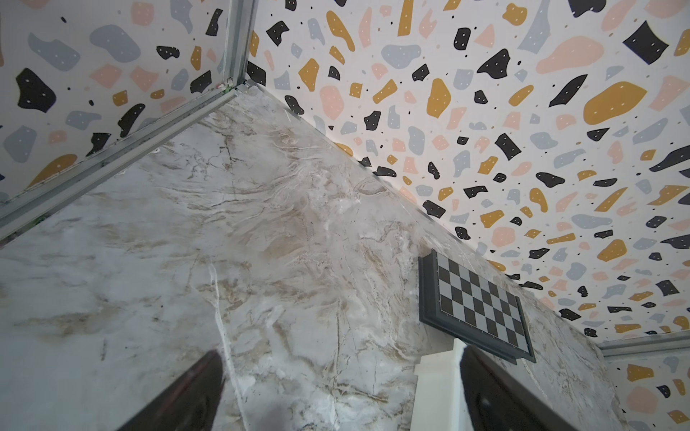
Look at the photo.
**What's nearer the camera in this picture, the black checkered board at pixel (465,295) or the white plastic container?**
The white plastic container.

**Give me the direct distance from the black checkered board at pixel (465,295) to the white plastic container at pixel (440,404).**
201 millimeters.

